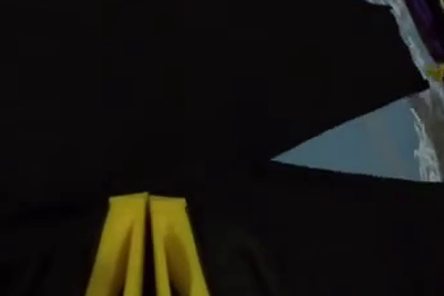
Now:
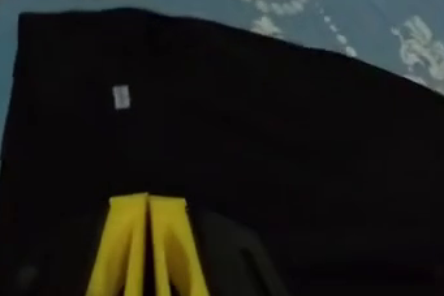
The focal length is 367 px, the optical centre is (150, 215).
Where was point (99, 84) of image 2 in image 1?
out of view
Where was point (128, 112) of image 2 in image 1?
out of view
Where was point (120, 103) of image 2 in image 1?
out of view
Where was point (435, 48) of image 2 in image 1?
out of view
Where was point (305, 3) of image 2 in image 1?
out of view
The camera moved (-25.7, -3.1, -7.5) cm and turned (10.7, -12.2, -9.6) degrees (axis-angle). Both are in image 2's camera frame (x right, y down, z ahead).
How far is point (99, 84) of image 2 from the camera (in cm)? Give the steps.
In image 1: out of view, so can't triangulate
Depth ≈ 31.3 cm
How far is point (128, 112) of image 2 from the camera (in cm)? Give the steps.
In image 1: out of view, so can't triangulate
Depth ≈ 31.1 cm
